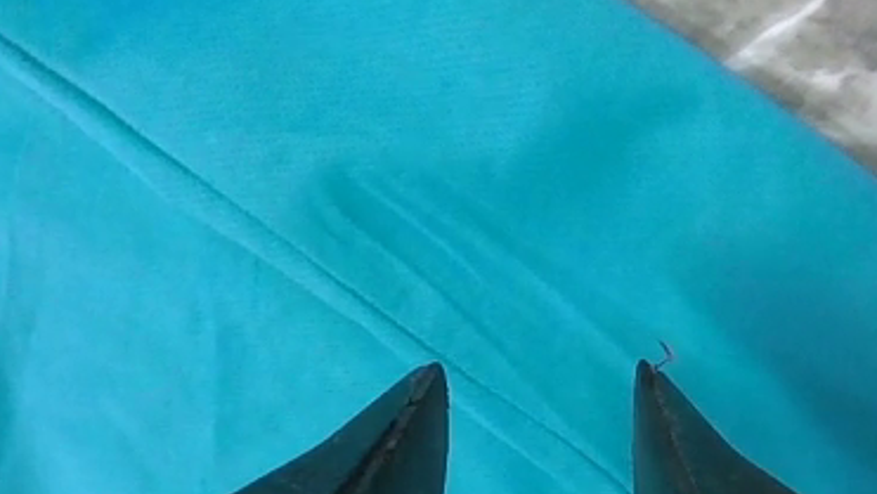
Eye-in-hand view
the fabric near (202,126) L/R of the jaws: left
estimated depth of the fabric: 216 mm
